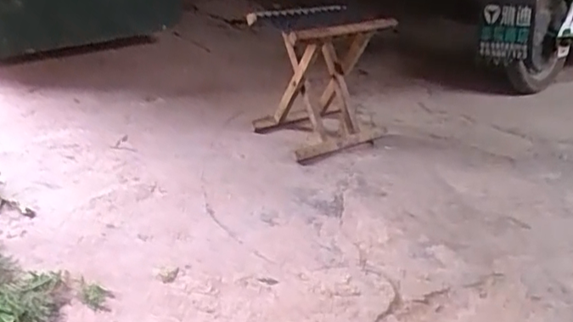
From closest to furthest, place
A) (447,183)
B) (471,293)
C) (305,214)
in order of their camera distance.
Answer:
(471,293) < (305,214) < (447,183)

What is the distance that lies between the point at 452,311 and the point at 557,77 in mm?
1508

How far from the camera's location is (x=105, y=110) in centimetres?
173.5

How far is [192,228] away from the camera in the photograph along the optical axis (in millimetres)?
1239

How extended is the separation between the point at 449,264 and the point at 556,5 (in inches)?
58.24

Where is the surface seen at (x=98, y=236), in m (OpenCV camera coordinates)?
(-0.388, 0.156, 1.204)

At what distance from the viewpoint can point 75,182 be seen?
1.466 meters

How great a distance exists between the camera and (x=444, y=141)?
1.617 metres

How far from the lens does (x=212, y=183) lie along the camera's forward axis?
55.69 inches

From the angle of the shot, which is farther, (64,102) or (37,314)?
(64,102)

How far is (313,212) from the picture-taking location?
1269mm

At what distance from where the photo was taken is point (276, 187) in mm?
1360

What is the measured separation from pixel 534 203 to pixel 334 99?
628mm

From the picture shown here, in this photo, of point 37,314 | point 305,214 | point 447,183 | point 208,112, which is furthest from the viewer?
point 208,112

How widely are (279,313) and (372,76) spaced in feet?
4.075

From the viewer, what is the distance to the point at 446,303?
1048 mm

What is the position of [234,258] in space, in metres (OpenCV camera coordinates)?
(-0.103, 0.195, 1.151)

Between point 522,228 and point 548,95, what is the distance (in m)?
0.897

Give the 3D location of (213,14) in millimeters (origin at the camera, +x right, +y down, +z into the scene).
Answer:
(-317, -635, 2522)

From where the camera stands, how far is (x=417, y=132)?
165.0 centimetres

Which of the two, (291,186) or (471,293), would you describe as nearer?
(471,293)

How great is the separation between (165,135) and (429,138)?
2.479ft

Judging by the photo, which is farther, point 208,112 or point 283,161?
point 208,112
